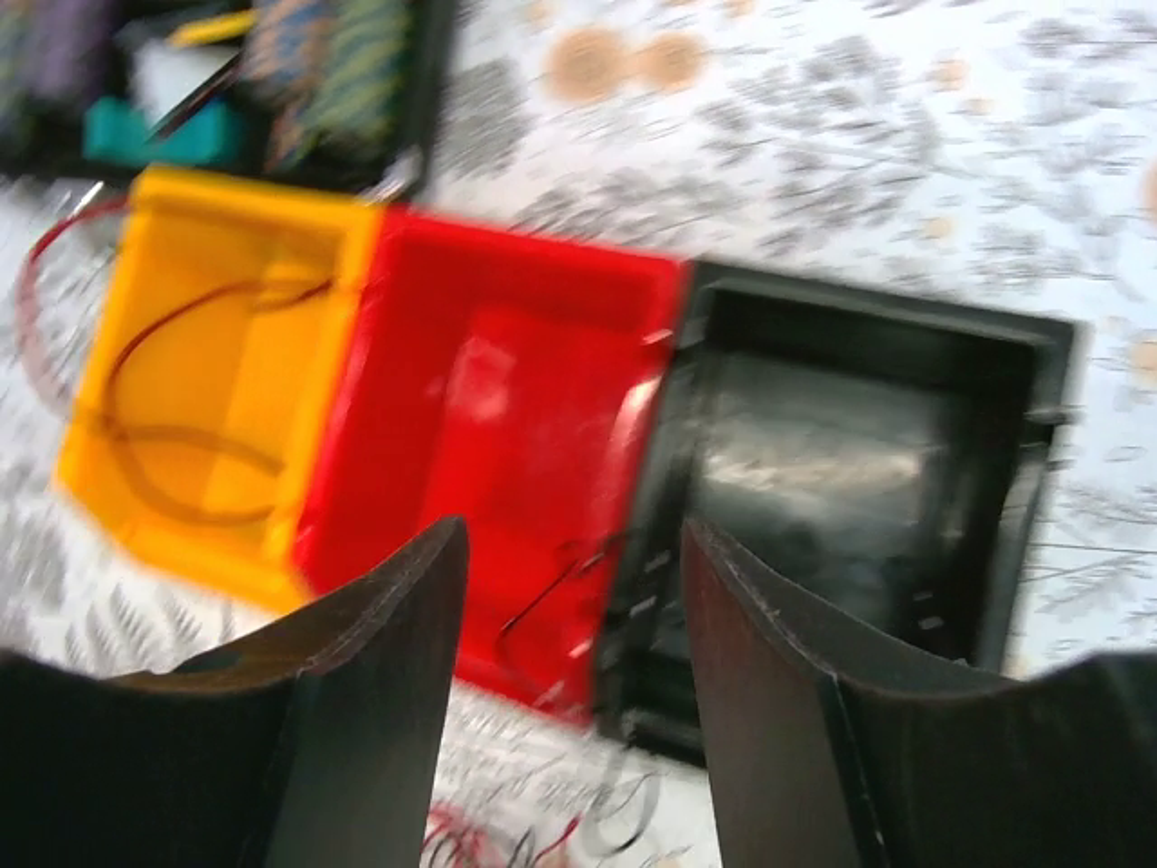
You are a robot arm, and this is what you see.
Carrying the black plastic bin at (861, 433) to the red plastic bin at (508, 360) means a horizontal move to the left in the frame.
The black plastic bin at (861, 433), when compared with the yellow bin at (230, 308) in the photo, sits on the right.
